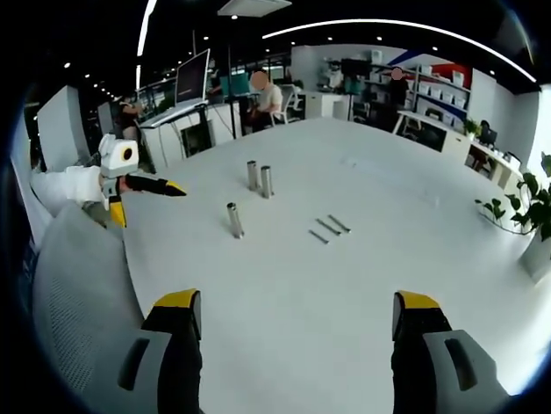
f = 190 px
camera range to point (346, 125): 35.6 inches.
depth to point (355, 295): 8.0 inches.
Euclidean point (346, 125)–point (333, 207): 30.3 inches.
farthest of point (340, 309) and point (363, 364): Point (340, 309).
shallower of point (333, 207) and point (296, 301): Point (296, 301).
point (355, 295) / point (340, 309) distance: 1.1 inches.
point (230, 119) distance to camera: 77.1 inches.
